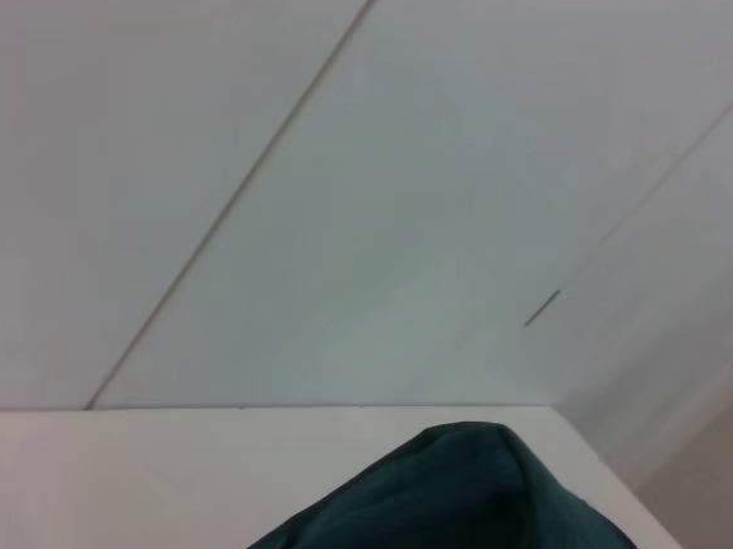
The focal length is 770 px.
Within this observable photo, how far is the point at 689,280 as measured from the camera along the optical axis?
0.835 metres

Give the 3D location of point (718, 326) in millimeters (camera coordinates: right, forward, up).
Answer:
(461, 1040, -69)

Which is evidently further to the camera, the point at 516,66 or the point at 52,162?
the point at 516,66

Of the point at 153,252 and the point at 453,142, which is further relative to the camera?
the point at 453,142

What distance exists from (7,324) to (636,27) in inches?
14.42

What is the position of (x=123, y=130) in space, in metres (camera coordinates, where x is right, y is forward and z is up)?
(-0.096, 0.306, 0.057)

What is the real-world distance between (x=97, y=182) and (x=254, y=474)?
8.83 inches

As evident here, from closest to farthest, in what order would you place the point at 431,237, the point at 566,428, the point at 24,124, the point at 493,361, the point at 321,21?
1. the point at 24,124
2. the point at 321,21
3. the point at 431,237
4. the point at 493,361
5. the point at 566,428

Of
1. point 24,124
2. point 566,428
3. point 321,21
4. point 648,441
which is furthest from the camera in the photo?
point 648,441

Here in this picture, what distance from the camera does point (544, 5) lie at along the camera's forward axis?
1.283 ft

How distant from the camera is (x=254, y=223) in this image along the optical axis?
1.271 ft

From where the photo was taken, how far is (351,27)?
33.3cm

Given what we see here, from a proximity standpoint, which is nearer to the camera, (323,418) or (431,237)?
(431,237)

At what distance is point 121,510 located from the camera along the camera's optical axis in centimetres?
38.2

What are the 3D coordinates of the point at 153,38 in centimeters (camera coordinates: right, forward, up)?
(-7.8, 28.6, 8.7)

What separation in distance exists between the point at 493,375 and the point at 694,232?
230 millimetres

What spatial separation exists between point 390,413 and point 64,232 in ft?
1.221

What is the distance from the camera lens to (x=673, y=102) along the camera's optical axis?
536mm

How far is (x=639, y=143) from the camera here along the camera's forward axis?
55.1cm

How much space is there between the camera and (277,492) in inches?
18.50

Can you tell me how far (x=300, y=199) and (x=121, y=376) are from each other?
13.7 cm

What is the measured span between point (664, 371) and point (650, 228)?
1.475 ft

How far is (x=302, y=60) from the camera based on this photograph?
1.085 feet
